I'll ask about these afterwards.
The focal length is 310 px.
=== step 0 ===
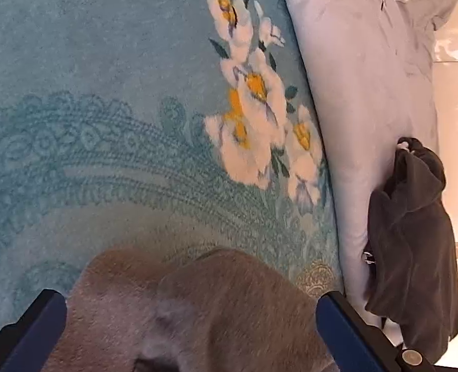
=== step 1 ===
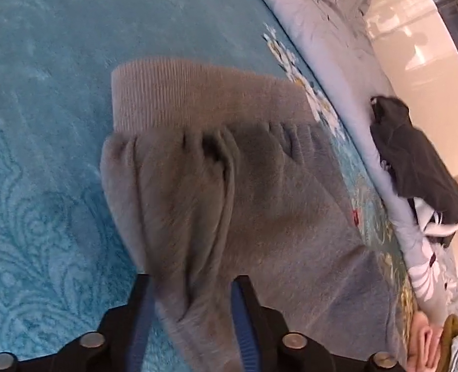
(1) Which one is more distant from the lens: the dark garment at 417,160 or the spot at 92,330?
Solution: dark garment at 417,160
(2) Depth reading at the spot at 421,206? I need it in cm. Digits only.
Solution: 54.8
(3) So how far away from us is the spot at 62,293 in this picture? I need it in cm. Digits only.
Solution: 12.3
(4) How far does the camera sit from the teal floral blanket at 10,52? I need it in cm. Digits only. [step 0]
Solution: 10.3
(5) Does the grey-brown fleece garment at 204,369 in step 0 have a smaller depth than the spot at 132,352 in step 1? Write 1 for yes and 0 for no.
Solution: 0
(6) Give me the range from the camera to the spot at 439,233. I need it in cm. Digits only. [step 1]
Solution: 53.7
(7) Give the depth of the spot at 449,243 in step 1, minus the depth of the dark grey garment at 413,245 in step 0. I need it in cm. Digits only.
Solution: 32.0
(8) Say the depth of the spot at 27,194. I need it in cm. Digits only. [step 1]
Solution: 12.4
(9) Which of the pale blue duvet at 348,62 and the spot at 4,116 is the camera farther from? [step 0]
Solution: pale blue duvet at 348,62
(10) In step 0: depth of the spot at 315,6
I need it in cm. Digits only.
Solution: 24.7
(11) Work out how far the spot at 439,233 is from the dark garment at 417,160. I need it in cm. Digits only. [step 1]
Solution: 16.4
